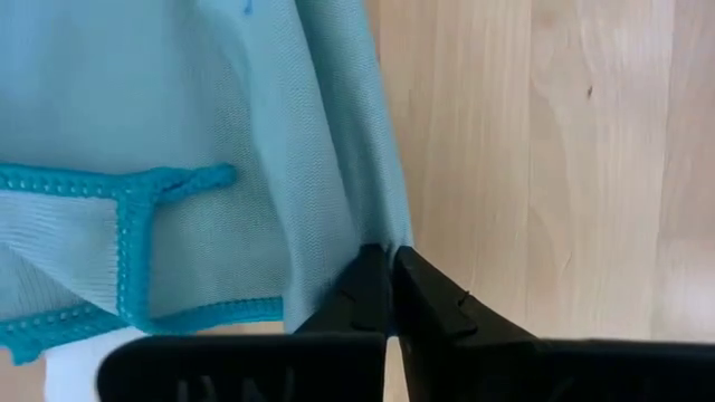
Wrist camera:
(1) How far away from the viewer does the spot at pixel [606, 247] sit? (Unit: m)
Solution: Estimated at 0.118m.
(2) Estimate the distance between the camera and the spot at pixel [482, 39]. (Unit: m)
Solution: 0.103m, roughly.
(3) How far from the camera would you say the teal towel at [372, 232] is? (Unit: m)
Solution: The depth is 0.105m.
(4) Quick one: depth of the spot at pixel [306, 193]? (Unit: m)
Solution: I'd say 0.096m.
